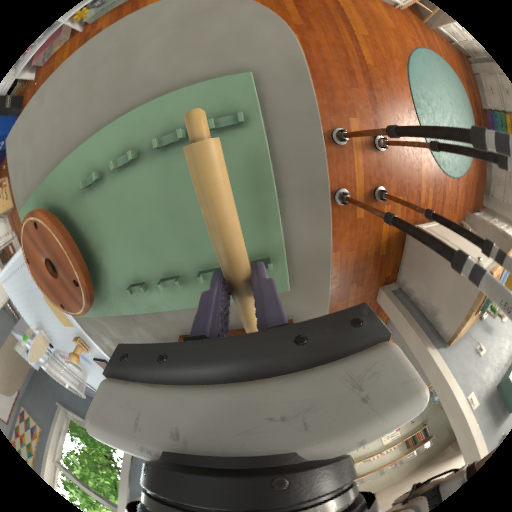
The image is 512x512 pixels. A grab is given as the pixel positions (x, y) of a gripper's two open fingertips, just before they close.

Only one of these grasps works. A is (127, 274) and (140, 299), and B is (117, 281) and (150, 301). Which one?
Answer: A

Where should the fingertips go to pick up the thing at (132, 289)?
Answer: [[132, 277], [143, 295]]

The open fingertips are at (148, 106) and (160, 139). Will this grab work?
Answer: No

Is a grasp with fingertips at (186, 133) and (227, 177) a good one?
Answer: No

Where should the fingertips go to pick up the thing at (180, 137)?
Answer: [[167, 124], [173, 154]]

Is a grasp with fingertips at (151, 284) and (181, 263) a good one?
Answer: No

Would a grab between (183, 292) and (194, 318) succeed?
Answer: No

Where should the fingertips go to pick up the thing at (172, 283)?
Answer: [[166, 270], [175, 290]]

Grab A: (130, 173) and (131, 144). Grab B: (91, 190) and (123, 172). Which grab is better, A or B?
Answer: A

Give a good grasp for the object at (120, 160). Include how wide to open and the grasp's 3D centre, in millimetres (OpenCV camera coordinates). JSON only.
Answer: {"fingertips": [[122, 146], [128, 173]], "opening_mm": 33, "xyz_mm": [-141, -103, 147]}

